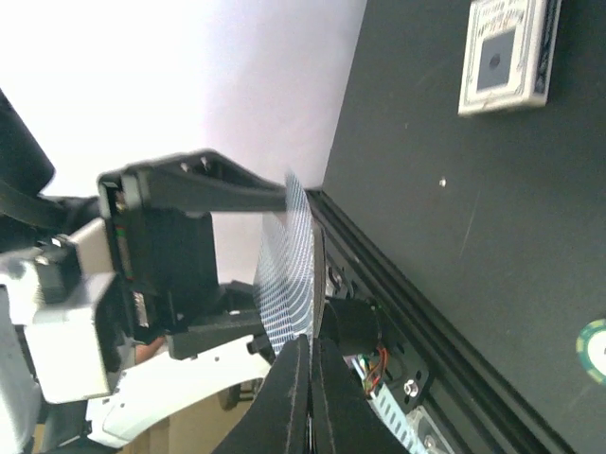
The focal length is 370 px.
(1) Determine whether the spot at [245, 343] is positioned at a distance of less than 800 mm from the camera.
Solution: yes
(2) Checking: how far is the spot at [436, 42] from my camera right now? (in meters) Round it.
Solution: 0.36 m
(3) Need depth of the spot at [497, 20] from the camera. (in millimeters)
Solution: 276 mm
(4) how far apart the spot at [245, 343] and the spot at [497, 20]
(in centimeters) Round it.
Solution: 35 cm
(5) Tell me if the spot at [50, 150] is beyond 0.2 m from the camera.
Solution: yes
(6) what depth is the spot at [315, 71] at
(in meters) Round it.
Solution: 0.59 m
